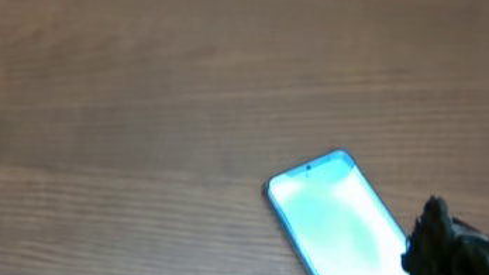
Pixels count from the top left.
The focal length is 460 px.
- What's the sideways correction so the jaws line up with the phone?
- right: 0.097 m
